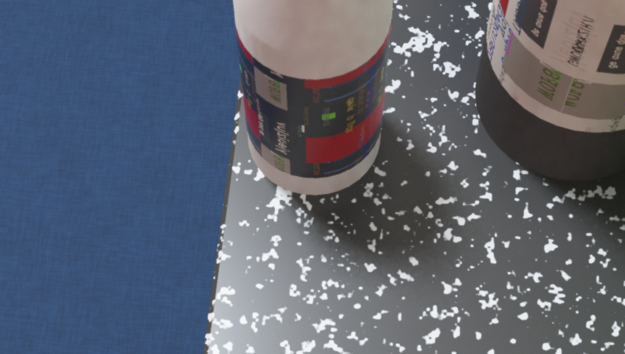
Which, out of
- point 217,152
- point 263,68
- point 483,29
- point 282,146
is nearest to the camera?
point 263,68

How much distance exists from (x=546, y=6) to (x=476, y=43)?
11.6 centimetres

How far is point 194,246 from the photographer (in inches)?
54.09

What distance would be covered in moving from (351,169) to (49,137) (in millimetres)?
1005

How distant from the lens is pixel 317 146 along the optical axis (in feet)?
1.489

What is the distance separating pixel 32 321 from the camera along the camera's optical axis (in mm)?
1337

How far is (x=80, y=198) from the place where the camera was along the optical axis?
1400 mm

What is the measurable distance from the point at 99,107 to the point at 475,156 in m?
1.005

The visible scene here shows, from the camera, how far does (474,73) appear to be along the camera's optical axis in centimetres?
51.5

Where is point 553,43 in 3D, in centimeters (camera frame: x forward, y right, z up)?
(41.8, 8.0, 4.4)

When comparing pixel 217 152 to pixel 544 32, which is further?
pixel 217 152

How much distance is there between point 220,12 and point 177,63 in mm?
86

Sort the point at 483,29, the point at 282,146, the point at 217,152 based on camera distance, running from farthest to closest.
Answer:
the point at 217,152 > the point at 483,29 > the point at 282,146

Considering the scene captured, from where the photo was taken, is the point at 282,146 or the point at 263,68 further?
the point at 282,146

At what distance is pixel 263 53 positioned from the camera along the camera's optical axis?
408 millimetres

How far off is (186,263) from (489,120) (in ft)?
2.958

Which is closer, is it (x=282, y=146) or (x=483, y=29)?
(x=282, y=146)

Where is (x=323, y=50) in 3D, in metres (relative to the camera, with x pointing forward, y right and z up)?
(0.398, 0.003, 0.040)

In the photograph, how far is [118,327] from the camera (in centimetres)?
133.4

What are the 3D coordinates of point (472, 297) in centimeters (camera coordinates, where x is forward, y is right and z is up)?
(47.2, 6.0, -4.5)

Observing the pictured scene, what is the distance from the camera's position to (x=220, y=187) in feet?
4.610

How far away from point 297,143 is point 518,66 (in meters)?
0.083

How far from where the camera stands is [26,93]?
1460mm
